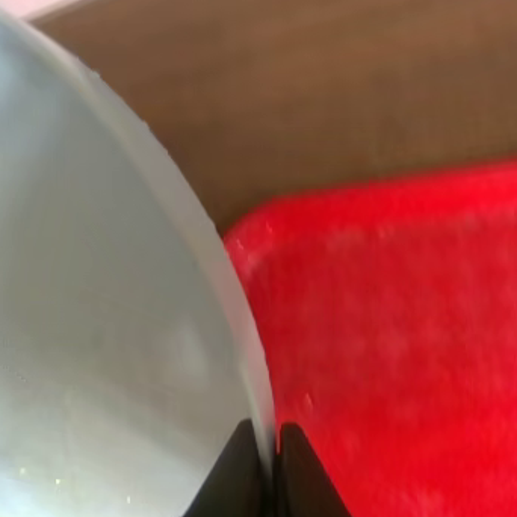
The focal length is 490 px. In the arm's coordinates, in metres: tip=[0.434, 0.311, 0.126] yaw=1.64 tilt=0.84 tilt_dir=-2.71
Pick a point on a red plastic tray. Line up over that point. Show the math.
Red plastic tray: at (505, 306)
Spot straight below the gripper: (380, 443)
Error right in the picture ~ 0.056 m
Error up in the picture ~ 0.055 m
Picture right, in the arm's axes = (cos(yaw), sin(yaw)) = (cos(1.64), sin(1.64)) = (-0.069, 0.998)
Picture up, in the arm's axes = (-sin(yaw), cos(yaw)) = (-0.998, -0.069)
Move = error right * picture right + error up * picture up = 0.056 * (-0.069, 0.998) + 0.055 * (-0.998, -0.069) = (-0.059, 0.052) m
New position = tip + move = (0.434, 0.311) + (-0.059, 0.052) = (0.375, 0.363) m
Length of the move = sqrt((-0.059)**2 + 0.052**2) = 0.079 m
Lined up before moving (within 0.02 m)? 0.079 >= 0.02, so no
